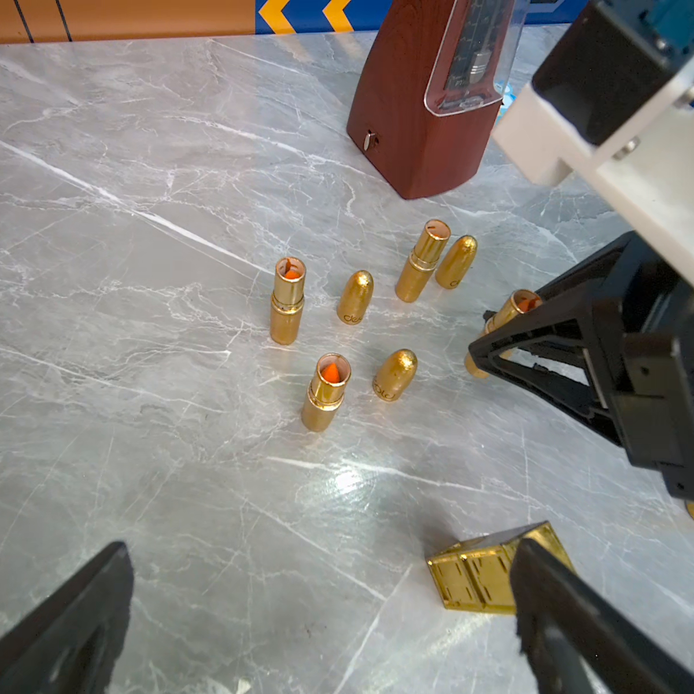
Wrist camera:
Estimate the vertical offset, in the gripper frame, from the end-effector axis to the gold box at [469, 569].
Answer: down by 6.7 centimetres
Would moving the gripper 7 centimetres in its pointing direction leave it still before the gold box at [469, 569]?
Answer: no
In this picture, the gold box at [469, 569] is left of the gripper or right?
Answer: right
